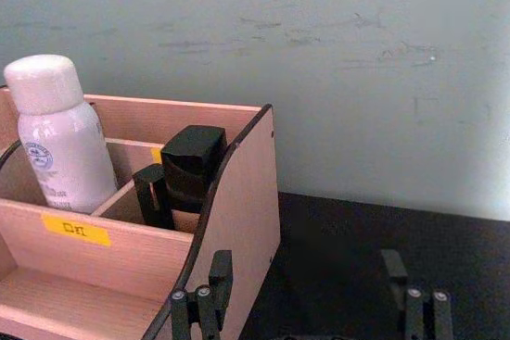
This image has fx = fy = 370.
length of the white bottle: 4.0 in
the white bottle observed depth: 8.4 in
